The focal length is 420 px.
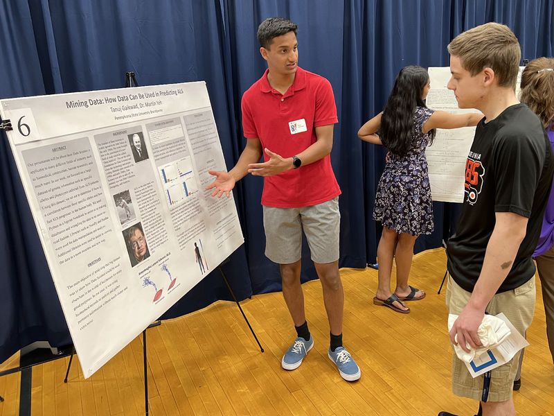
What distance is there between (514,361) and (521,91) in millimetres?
1041

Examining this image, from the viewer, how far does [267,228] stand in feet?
6.79

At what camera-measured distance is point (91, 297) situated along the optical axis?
4.62 ft

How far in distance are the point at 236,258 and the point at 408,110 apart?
1.43m

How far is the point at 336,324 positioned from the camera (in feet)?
7.00

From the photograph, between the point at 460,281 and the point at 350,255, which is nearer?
the point at 460,281

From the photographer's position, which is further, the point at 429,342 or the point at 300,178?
the point at 429,342

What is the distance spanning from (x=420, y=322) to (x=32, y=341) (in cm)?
227

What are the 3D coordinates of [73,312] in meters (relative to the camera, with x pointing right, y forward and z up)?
(-0.65, 1.34, -0.34)

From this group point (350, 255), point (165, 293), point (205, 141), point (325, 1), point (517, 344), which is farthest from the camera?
point (350, 255)

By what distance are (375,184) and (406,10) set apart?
1307mm

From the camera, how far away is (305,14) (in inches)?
108

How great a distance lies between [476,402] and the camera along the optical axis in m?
1.86

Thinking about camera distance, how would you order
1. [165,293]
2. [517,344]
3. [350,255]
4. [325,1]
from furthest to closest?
[350,255] > [325,1] > [165,293] > [517,344]

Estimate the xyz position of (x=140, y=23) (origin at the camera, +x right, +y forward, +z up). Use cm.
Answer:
(-76, 233, 103)

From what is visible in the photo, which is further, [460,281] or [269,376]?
[269,376]

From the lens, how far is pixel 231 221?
2.21 m

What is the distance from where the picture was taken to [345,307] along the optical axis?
2715 mm

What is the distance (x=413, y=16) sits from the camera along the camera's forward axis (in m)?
3.13

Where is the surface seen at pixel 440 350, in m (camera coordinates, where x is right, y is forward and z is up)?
(0.87, 2.22, -0.76)

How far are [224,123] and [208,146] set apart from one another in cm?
59

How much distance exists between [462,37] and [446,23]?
2560 millimetres

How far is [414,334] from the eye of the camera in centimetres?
238
